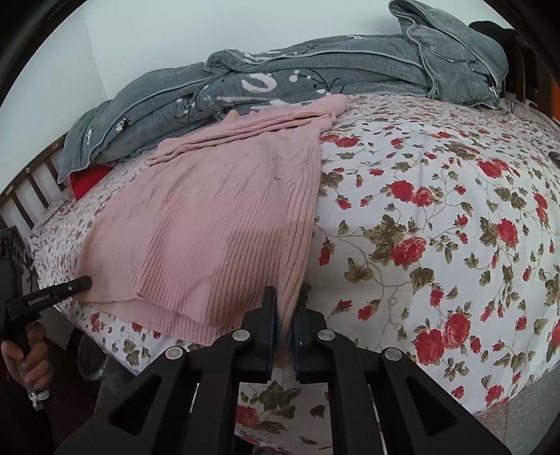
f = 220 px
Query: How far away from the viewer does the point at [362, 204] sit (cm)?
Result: 13 cm
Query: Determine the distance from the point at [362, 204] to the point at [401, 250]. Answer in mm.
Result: 39 mm
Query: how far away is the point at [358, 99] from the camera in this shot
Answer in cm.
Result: 41 cm
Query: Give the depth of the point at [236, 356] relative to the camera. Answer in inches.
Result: 3 in
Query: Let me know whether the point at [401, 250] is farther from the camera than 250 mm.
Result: no
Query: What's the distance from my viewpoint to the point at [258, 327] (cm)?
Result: 8 cm
